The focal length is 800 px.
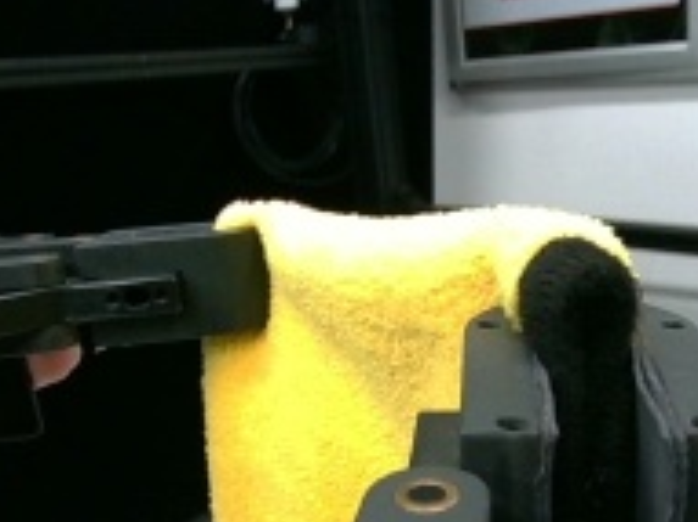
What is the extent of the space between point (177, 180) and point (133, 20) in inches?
10.71

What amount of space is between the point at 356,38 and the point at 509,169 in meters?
0.434

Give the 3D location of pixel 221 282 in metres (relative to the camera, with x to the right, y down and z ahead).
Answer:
(-0.028, 0.005, 0.188)

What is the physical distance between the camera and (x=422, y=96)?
5.157ft

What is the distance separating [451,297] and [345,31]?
1.480m

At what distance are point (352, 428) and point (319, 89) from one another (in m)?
1.535

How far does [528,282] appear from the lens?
0.092 metres

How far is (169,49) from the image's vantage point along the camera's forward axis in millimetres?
1467

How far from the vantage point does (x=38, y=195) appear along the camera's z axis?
4.461ft

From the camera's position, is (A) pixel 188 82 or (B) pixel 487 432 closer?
(B) pixel 487 432

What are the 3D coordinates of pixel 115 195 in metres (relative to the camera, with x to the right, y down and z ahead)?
(-0.382, -0.107, 1.444)

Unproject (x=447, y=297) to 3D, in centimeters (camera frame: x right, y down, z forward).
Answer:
(1.8, 0.6, 13.9)

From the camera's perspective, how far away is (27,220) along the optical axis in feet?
4.440

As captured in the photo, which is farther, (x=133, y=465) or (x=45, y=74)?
(x=133, y=465)

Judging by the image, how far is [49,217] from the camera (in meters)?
1.376

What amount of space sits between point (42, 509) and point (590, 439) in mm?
1624

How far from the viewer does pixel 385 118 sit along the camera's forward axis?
156.9cm

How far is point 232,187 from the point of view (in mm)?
1584

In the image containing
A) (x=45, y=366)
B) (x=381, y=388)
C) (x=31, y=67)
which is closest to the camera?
(x=381, y=388)

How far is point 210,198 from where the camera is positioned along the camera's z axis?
5.108 feet

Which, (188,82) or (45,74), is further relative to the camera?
(188,82)

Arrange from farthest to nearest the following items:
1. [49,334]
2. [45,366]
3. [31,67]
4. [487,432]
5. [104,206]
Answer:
[104,206] → [31,67] → [45,366] → [49,334] → [487,432]

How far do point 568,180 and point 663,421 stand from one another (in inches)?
63.03
